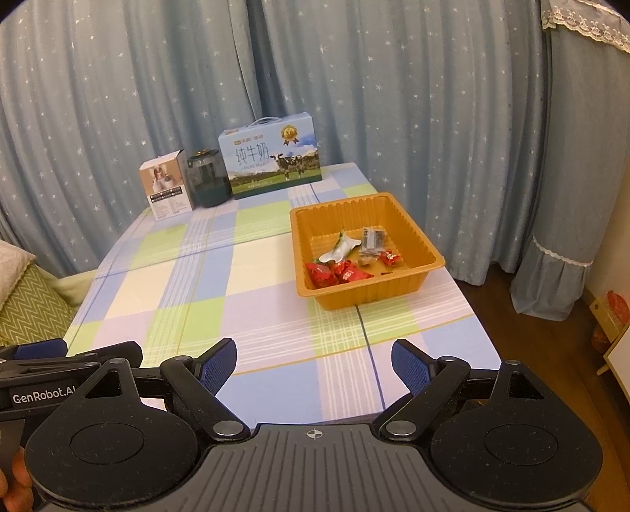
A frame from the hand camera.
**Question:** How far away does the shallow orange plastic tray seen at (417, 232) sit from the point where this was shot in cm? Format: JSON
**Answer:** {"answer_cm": 47.1}

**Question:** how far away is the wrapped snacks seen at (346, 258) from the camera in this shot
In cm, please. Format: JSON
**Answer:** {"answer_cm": 54.9}

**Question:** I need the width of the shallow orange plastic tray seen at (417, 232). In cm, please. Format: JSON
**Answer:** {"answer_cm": 21.9}

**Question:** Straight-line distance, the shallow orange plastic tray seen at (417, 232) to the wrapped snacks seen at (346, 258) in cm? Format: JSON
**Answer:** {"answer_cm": 14.3}

